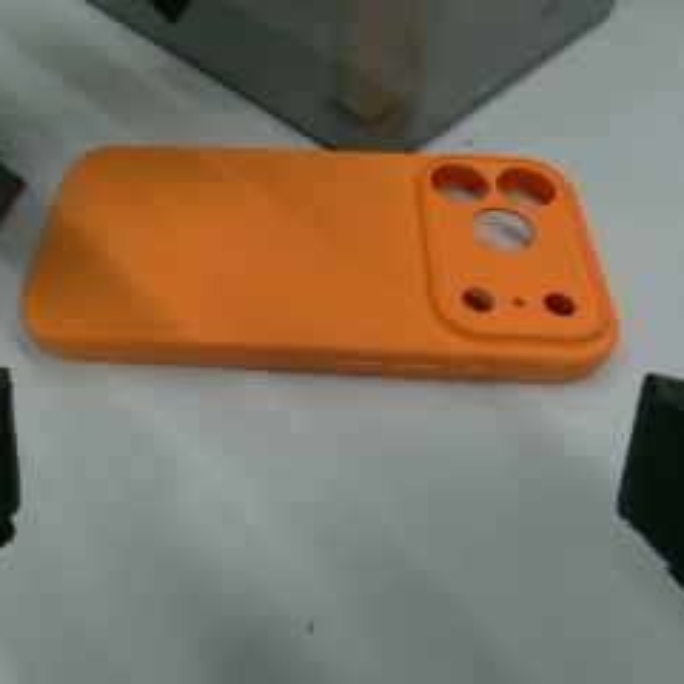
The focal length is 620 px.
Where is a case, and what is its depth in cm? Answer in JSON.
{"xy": [280, 269], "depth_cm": 16.3}
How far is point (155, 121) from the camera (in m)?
0.217
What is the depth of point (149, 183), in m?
0.183
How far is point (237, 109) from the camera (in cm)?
22.0
